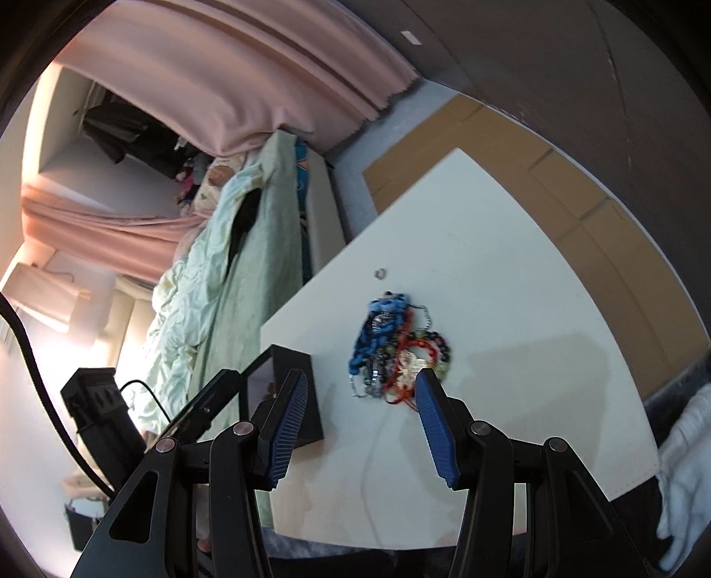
Where along the depth axis is point [206, 253], counting from the camera? Report lengths in millimeters.
Point [206, 253] sits 1178 millimetres from the camera.
How far is point [548, 369] to point [341, 194]? Report lengths in millimeters.
The Euclidean distance from point [548, 369] to point [341, 194] measures 1402 millimetres.
How far does the camera sit from point [548, 369]? Report lengths in millimeters.
The camera sees point [548, 369] at a depth of 145 millimetres.
Please verify whether the lens is less than 2000 millimetres from point [226, 283].
Yes.
How far does the camera sit from point [341, 194]? Report lengths in millimeters.
Measured from the camera, point [341, 194] is 1413 millimetres away.
From this vantage point, how far off is point [469, 309]? Report lengths in millimeters.
Looking through the camera, point [469, 309] is about 211 millimetres away.
